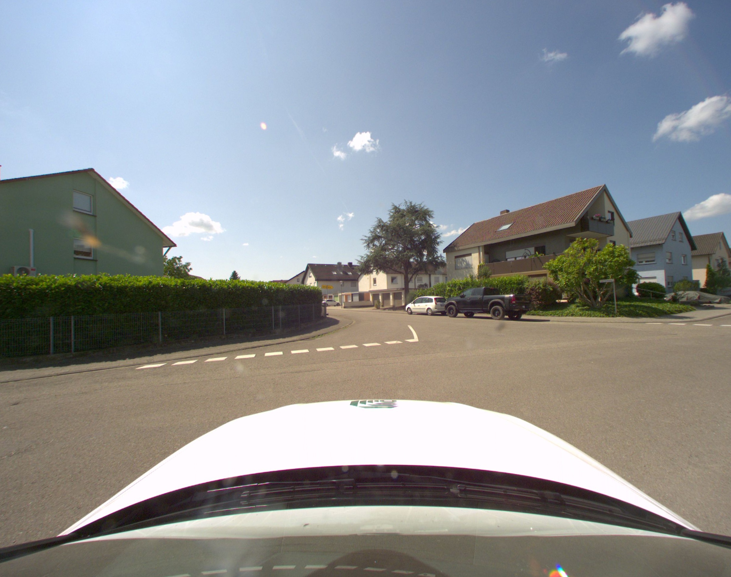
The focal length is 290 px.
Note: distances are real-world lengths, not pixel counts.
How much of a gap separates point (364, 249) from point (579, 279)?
973 inches

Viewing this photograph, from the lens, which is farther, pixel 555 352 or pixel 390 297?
pixel 390 297

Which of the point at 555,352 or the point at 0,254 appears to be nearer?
the point at 555,352

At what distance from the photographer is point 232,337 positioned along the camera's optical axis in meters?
11.8

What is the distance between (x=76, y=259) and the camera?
16896 millimetres

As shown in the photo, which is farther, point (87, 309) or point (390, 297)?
point (390, 297)

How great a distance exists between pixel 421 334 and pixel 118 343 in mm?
10383

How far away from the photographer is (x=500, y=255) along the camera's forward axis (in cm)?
2889

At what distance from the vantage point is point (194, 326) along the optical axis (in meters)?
11.1

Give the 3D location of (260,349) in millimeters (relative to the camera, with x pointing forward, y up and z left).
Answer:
(9419, -1971, 3439)

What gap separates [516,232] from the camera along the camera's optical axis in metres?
26.3

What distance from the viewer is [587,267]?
1700 cm

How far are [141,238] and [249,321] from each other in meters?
14.5

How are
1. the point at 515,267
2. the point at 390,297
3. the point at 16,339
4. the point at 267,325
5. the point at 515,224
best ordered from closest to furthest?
the point at 16,339 → the point at 267,325 → the point at 515,267 → the point at 515,224 → the point at 390,297

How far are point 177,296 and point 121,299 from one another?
1612 mm

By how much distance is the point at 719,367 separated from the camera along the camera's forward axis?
4.90m

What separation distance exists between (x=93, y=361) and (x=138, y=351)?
1.36 metres

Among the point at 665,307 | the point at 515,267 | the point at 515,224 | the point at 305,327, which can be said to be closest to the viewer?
the point at 305,327

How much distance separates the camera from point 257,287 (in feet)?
42.6

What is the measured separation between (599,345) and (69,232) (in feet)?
82.3

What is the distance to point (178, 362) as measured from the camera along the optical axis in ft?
25.5

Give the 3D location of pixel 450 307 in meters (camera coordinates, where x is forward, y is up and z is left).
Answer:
(20.20, -1.30, -6.07)

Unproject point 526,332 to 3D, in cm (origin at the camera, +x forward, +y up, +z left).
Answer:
(1035, -160, -592)
